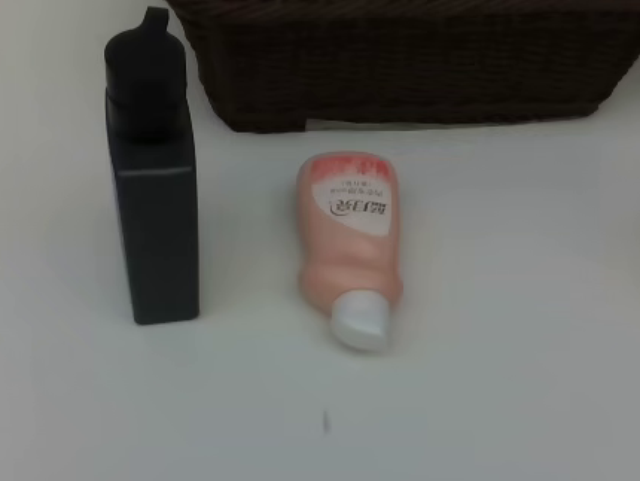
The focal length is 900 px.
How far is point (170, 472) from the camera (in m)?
0.402
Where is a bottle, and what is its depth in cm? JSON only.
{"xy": [160, 194], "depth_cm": 37.6}
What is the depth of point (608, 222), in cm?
51.0
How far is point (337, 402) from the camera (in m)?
0.429
